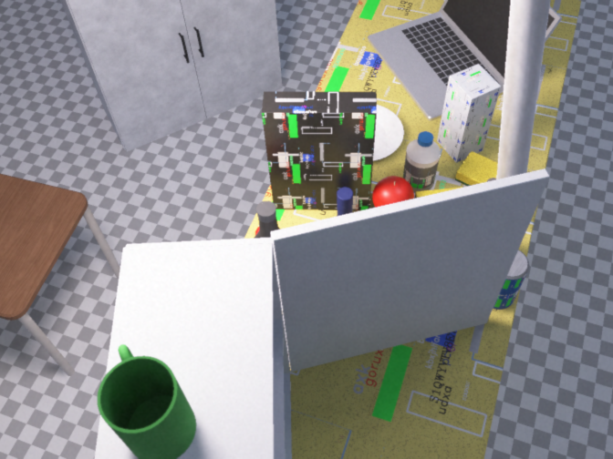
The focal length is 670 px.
### Measure the straight-line distance from the mug near [144, 402] to the bottle near [421, 162]. Give it in m. Just the number.
0.80

### The laptop near [448, 48] is how far from the camera? Give it in m. Just the number.
1.63

### what is distance of the bottle near [421, 162] to the camera
Give it in m. Just the number.
1.33

### I'm checking: pixel [562, 117] further than 5 metres from the camera?
No

### Quick one: the cylinder near [344, 201] or the mug near [144, 402], which is farther out from the camera?
cylinder

